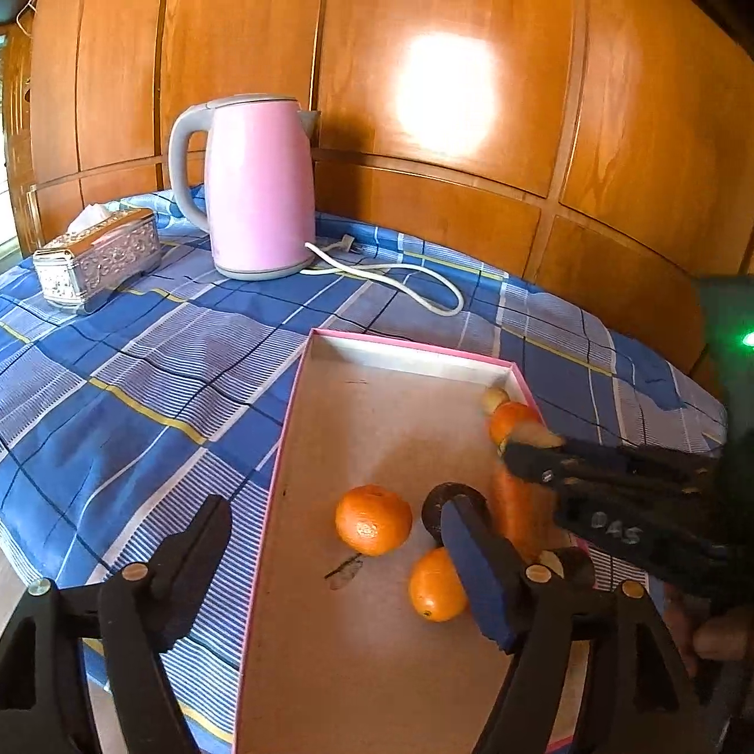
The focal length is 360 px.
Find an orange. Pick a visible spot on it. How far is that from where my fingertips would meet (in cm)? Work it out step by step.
Where the fingertips would meet: pixel (334, 496), depth ≈ 13.1 cm
Orange: pixel (373, 519), depth ≈ 16.9 cm
Ahead = object depth − fingertip depth = 16.9 − 13.1 = 3.8 cm
Right of the fingertips ≈ 1.9 cm
Down from the fingertips ≈ 2.2 cm
Total distance = √(ahead² + right² + down²) = √(3.8² + 1.9² + 2.2²) = 4.8 cm
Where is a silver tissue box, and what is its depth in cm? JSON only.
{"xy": [98, 254], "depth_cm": 35.2}
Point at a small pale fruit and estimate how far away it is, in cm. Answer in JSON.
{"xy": [494, 397], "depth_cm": 27.0}
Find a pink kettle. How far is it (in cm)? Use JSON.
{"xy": [260, 186], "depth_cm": 35.5}
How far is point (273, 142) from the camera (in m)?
0.323
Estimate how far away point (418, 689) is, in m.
0.131
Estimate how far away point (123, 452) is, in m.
0.220
